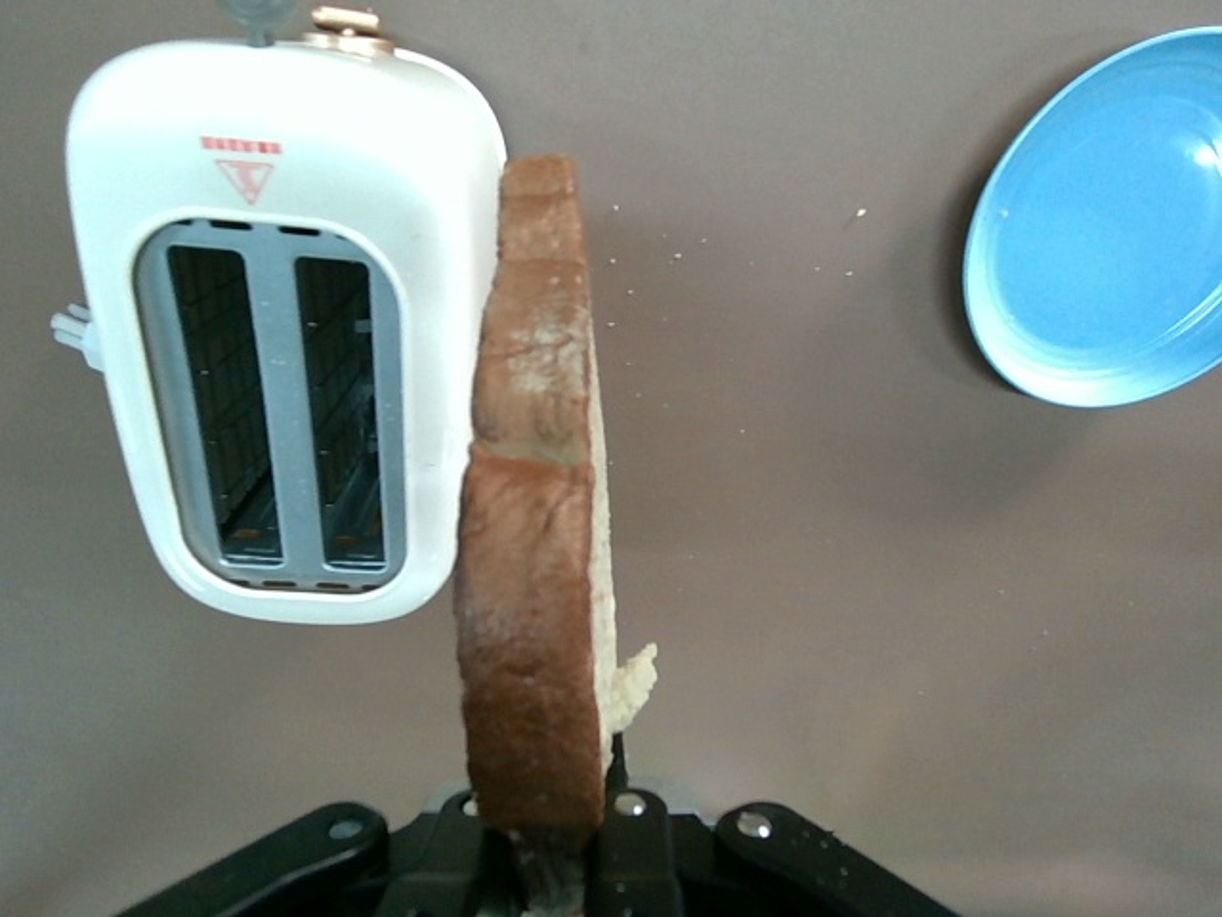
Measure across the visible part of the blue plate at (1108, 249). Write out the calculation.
True size ≈ 18.9 cm
Edges: (1092, 67), (1092, 407)
Size in the image = 407 − 67 = 340 px
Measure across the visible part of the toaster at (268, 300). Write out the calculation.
True size ≈ 21.7 cm
Edges: (234, 613), (298, 40)
Size in the image = √((298 − 234)² + (613 − 40)²) = 577 px
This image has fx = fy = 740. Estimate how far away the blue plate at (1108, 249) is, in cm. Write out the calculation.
Distance from the camera = focal length × true size ÷ size in the image = 740 × 18.9 ÷ 340 = 41.1 cm
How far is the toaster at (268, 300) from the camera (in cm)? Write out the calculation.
Distance from the camera = focal length × true size ÷ size in the image = 740 × 21.7 ÷ 577 = 27.8 cm
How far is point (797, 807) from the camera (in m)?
0.64
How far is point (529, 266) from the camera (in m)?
0.11
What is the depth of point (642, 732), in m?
0.59
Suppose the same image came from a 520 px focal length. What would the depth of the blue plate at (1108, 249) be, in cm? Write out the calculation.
Distance from the camera = focal length × true size ÷ size in the image = 520 × 18.9 ÷ 340 = 28.9 cm
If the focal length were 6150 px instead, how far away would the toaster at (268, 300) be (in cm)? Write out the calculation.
Distance from the camera = focal length × true size ÷ size in the image = 6150 × 21.7 ÷ 577 = 231.3 cm
